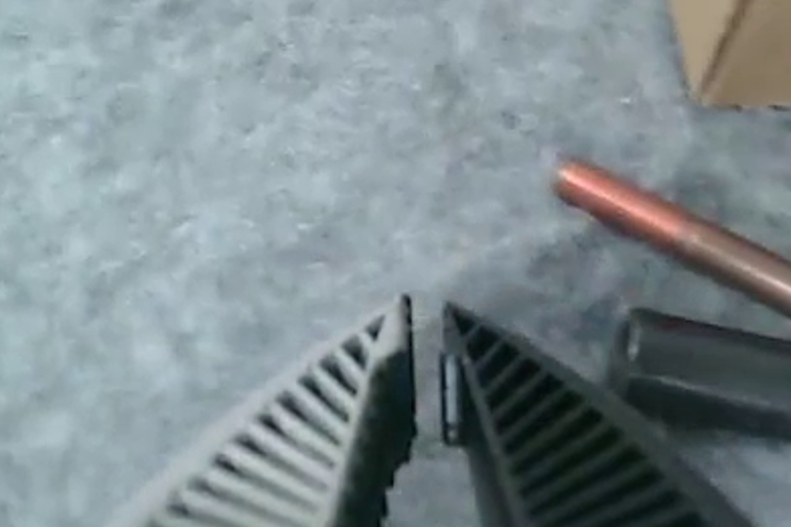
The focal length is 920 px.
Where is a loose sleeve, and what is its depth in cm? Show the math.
Pixel: (718, 373)
Edges: (705, 428), (728, 327)
Size in pixels = sqrt((728 - 705)**2 + (428 - 327)**2) = 104 px
Physical size ~ 1.7 cm
Depth = focal length * physical size / size in pixels = 920 * 1.7 / 104 = 15.0 cm
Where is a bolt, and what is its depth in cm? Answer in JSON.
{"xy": [735, 270], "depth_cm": 16.2}
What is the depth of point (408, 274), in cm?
16.4
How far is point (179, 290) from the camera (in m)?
0.16
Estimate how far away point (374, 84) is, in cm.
18.0
